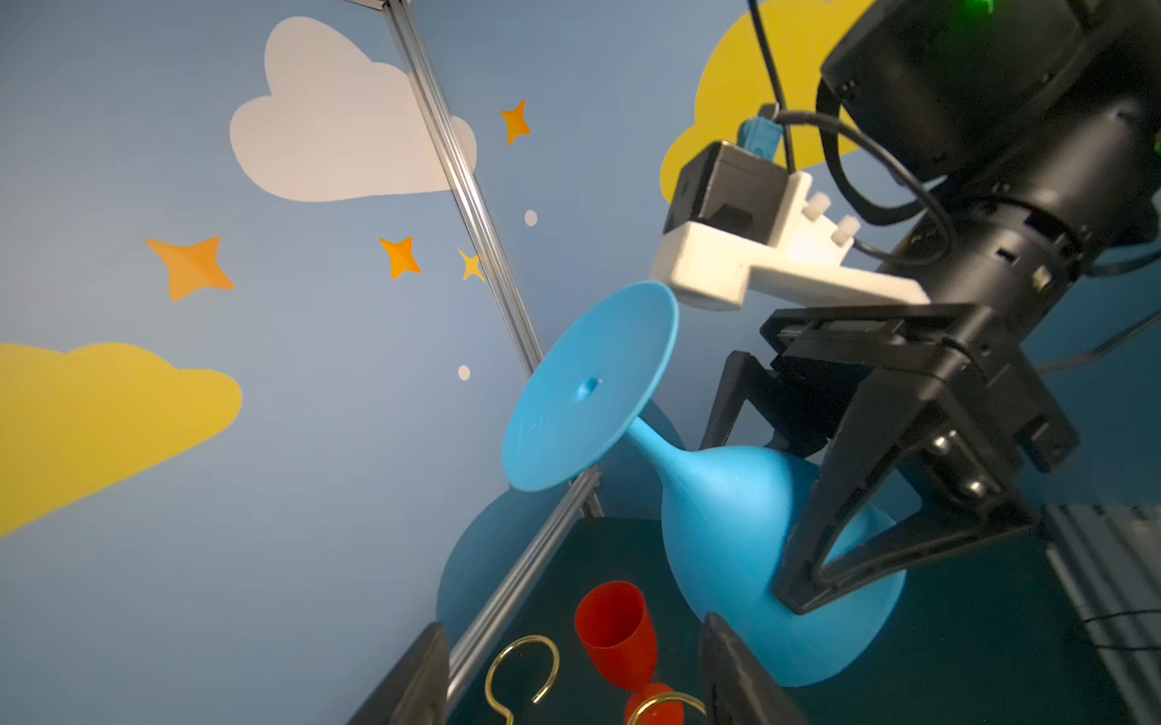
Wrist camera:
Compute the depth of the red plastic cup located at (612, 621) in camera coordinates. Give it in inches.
18.8 inches
